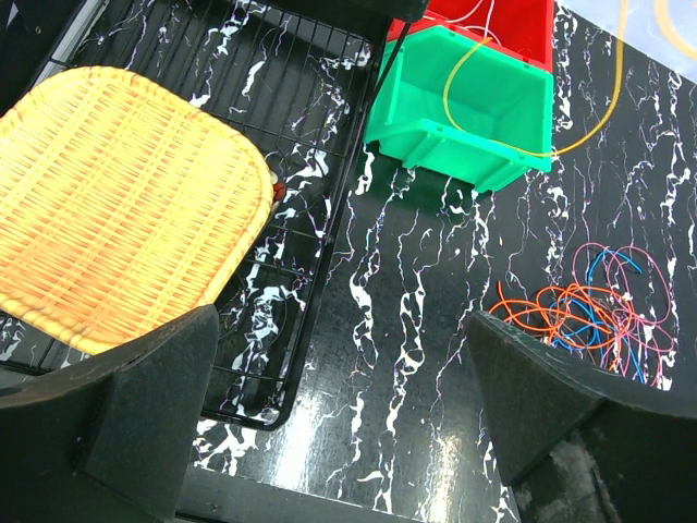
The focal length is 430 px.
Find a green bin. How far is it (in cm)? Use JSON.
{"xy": [499, 98], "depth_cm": 47.9}
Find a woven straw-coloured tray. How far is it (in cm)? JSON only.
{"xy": [136, 201], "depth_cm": 32.8}
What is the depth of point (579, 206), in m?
0.525
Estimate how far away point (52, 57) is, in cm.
36.5
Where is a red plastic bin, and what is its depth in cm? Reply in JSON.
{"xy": [521, 22], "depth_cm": 51.1}
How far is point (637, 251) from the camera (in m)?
0.538
